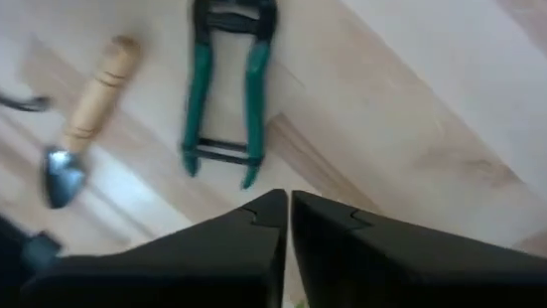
Question: I'd like the distance from the camera to the shears at (228, 77). Give it in inches.
Answer: 7.3 inches

Question: I'd like the distance from the camera to the spot at (422, 168). Give it in inches.
Answer: 7.3 inches

Question: I'd like the distance from the camera to the spot at (476, 69). Give it in inches.
Answer: 6.3 inches

Question: I'd like the distance from the camera to the spot at (542, 65). Give it in inches.
Answer: 6.1 inches

Question: I'd like the distance from the camera to the spot at (342, 14). Give it in inches.
Answer: 6.3 inches

Question: I'd like the distance from the camera to the spot at (450, 140). Give it in inches.
Answer: 7.0 inches

Question: Where along the depth axis is the spot at (98, 48), counting from the camera? Give it in inches.
Answer: 7.6 inches

